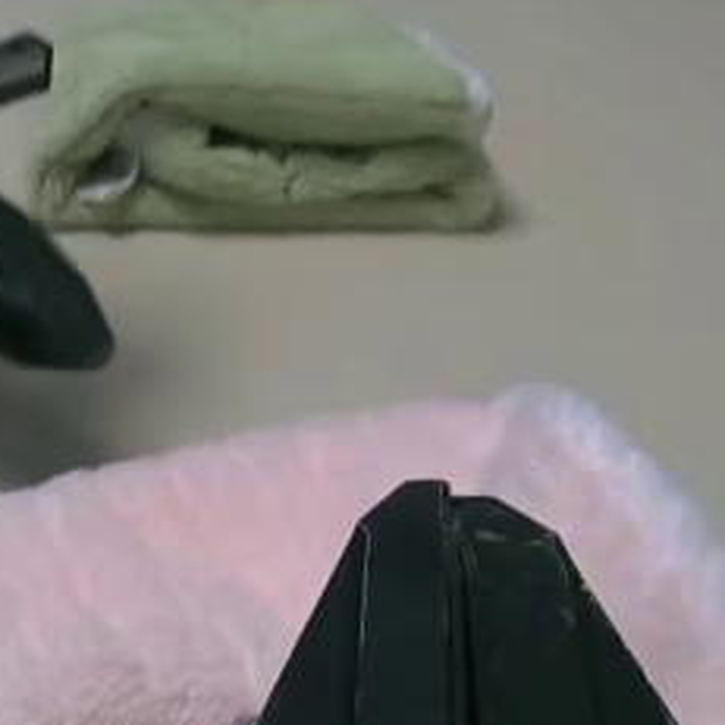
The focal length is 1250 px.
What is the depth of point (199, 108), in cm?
43.8
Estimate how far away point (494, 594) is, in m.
0.103
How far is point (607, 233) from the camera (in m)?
0.463
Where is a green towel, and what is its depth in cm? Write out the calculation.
Position in the image: (221, 114)
Edges: (51, 112), (488, 112)
Apparent size = 488 − 51 = 437 px
Actual size ≈ 15.4 cm
Depth = focal length × actual size ÷ apparent size = 1250 × 15.4 ÷ 437 = 44.1 cm
